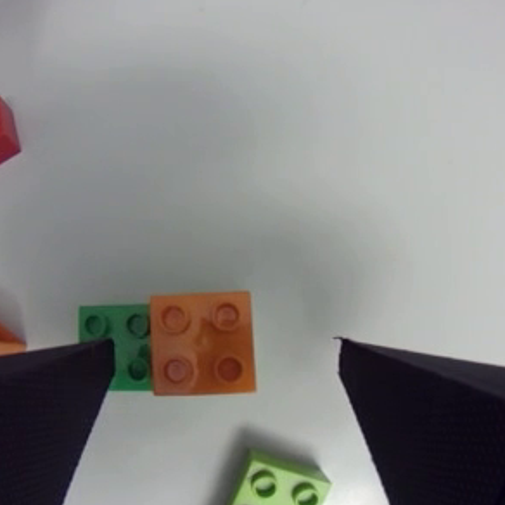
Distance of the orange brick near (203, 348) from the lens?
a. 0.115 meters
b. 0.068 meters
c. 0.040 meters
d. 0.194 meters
a.
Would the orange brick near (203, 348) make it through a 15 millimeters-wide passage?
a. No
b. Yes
a.
